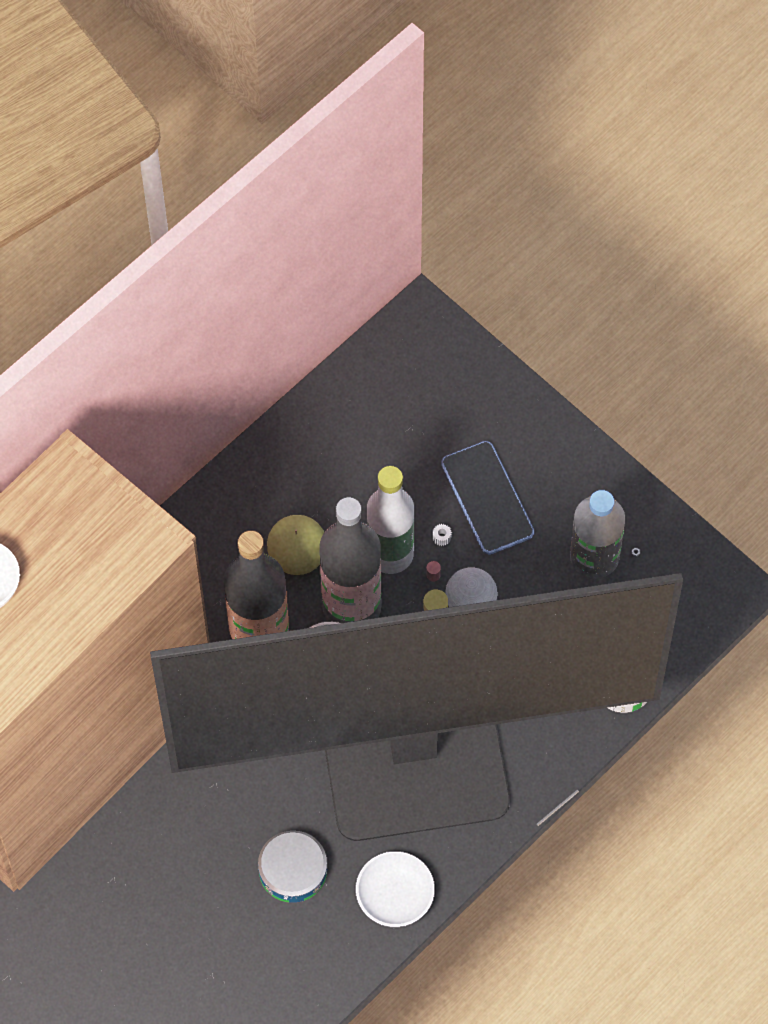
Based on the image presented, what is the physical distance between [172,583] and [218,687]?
132 millimetres

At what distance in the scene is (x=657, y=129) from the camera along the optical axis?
5.30 m

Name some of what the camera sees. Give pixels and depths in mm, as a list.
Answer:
- phone (487, 497): 4327 mm
- bowl (395, 889): 4109 mm

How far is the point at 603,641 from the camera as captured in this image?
3876mm

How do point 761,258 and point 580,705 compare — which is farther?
point 761,258

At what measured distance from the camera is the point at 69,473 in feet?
12.57

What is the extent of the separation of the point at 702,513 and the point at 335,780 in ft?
3.51

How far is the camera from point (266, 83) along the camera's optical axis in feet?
17.11

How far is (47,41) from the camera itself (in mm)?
4836

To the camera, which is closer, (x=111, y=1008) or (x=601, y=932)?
(x=111, y=1008)

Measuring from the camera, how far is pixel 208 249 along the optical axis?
12.867 ft

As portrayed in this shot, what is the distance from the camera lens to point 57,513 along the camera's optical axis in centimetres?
380.9

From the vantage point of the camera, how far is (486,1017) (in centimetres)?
469.6

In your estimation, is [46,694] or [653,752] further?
[653,752]

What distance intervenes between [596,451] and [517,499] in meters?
0.13

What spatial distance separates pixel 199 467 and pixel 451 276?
0.94 m

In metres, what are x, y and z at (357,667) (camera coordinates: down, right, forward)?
(0.180, -0.031, 3.829)

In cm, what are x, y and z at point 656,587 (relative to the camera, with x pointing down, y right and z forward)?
(8.6, 30.9, 375.2)
